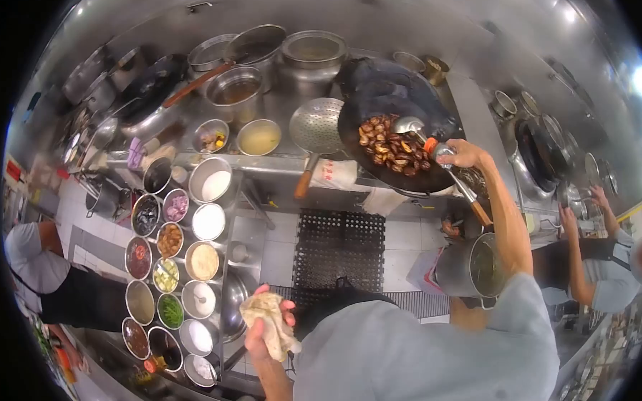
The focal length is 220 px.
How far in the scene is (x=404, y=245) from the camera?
4.596 feet

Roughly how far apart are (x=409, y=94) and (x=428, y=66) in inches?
18.19

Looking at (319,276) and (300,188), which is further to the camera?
(319,276)

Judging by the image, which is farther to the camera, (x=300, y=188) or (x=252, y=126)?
(x=252, y=126)

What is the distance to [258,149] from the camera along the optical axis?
85.0 centimetres

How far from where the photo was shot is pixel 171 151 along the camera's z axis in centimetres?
74.1

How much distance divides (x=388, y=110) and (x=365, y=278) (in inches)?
40.41

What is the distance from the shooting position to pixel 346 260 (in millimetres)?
1365

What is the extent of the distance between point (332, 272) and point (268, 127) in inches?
37.16

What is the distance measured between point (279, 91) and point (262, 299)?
97.2 cm

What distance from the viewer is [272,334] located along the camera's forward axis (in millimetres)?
303

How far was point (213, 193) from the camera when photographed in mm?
676

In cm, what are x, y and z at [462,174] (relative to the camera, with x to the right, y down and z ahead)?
(33.9, -6.2, 45.1)

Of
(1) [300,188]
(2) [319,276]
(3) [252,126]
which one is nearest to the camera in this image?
(1) [300,188]

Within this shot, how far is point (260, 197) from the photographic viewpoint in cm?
103.1

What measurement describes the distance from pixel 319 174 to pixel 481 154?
0.52 meters

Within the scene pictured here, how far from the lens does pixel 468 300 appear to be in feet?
3.65

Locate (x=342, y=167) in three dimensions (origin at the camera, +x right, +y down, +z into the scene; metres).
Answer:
(0.073, -0.114, 0.746)

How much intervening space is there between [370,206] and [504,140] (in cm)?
87.7

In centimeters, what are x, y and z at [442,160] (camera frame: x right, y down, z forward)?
(29.2, -9.7, 46.6)

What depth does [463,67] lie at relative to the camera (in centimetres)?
141.2

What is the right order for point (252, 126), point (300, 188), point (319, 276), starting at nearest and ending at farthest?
point (300, 188), point (252, 126), point (319, 276)
